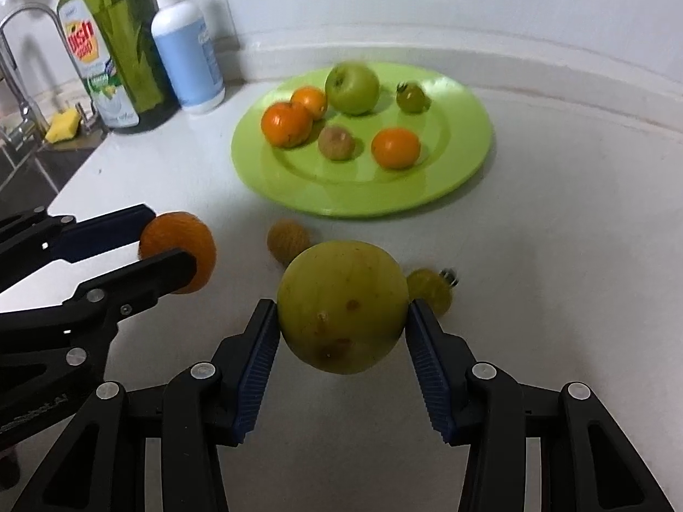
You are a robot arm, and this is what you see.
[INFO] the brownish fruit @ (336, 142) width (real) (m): 0.030
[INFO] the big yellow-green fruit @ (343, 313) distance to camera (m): 0.098
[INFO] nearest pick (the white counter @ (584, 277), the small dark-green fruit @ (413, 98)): white counter
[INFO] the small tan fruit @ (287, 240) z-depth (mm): 197
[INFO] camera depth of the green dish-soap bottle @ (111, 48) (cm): 26.9
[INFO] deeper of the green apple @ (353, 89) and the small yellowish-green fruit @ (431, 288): green apple
